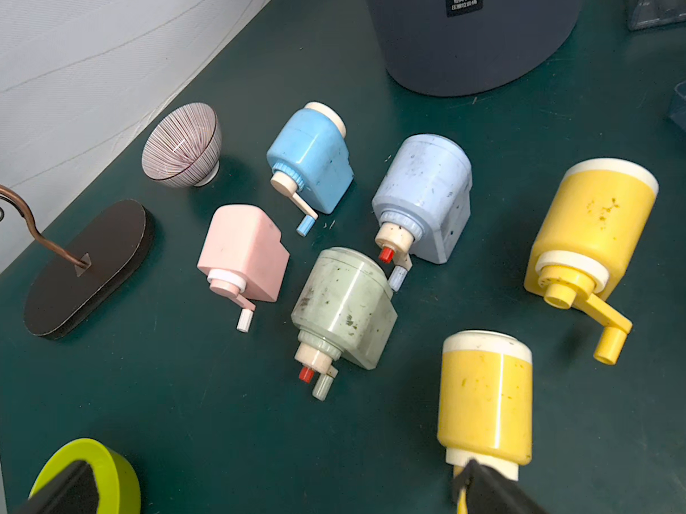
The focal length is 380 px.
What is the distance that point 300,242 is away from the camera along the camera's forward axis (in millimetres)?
398

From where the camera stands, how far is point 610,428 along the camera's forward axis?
0.27 m

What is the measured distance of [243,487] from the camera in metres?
0.30

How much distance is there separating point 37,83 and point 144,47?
0.16 m

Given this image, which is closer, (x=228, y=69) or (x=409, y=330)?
(x=409, y=330)

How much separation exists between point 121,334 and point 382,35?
42.2 centimetres

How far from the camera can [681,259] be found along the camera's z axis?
302 mm

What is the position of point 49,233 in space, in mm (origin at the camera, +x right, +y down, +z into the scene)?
(-474, -36, 546)

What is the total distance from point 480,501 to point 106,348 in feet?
1.48

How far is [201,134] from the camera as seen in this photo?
1.597 feet

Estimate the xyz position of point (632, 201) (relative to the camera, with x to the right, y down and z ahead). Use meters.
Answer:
(0.157, -0.028, 0.244)

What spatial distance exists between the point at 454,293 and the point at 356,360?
10.0 centimetres

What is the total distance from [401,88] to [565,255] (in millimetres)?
278

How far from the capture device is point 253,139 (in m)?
0.49

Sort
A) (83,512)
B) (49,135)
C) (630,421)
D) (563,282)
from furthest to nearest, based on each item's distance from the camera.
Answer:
(49,135) → (630,421) → (563,282) → (83,512)

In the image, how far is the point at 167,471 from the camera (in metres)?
0.33

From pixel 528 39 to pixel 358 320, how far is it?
284 millimetres

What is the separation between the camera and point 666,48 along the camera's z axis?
376 mm

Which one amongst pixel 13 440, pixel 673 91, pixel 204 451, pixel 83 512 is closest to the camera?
pixel 83 512

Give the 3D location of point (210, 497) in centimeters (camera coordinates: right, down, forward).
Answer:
(-11.5, 19.5, 30.8)

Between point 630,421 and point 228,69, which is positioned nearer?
point 630,421

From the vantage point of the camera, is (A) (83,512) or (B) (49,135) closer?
(A) (83,512)

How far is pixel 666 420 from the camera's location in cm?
26.5
